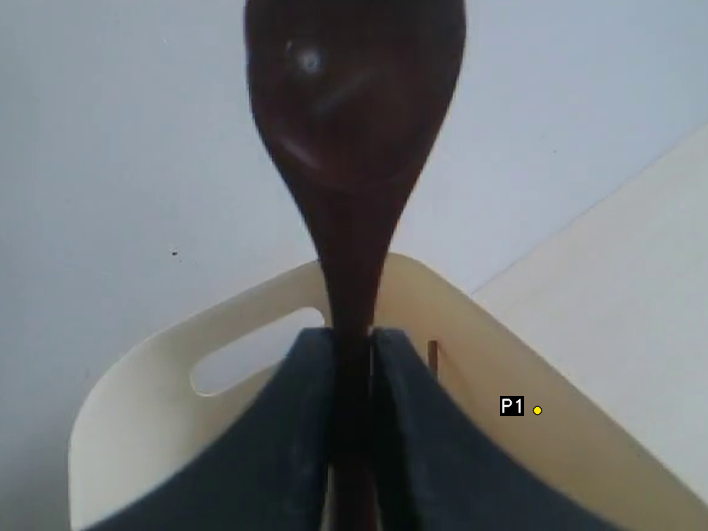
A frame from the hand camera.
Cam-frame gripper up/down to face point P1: down
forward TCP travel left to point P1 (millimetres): 101
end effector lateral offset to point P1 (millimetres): 74 to the right
